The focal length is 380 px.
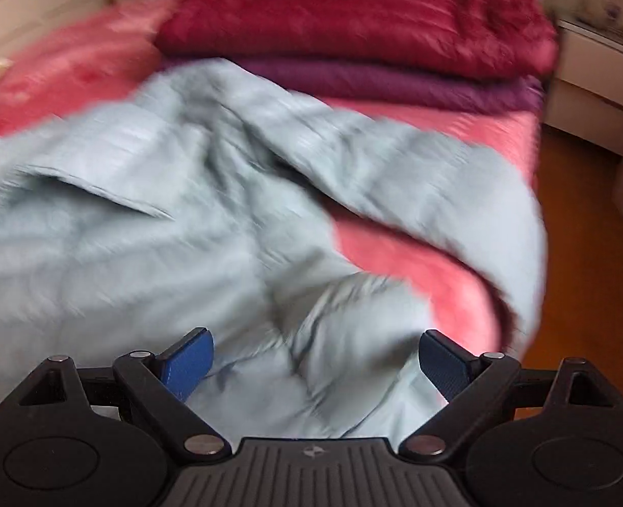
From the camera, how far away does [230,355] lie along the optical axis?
192mm

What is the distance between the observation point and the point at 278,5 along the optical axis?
360mm

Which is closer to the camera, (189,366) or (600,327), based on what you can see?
(189,366)

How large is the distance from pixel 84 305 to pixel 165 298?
0.191 feet

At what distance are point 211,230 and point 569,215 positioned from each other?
1072 millimetres

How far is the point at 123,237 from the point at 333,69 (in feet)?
0.88

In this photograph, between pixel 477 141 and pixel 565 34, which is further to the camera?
pixel 565 34

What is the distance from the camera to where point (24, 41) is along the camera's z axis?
5.154ft

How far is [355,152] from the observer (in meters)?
0.30

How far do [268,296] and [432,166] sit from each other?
0.557 ft

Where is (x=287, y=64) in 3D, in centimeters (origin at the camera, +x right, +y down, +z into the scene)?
(-2.6, -20.1, 37.5)

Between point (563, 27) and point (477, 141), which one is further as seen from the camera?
point (563, 27)

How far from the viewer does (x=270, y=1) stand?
1.200ft

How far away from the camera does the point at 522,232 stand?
0.885ft

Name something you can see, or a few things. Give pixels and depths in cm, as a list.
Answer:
- white nightstand (613, 73): 85.1 cm
- jacket (160, 226): 26.1 cm

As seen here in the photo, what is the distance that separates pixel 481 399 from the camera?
0.232 ft

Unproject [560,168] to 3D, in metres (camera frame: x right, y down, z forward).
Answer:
(0.853, -0.286, 1.091)

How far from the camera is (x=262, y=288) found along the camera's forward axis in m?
0.23
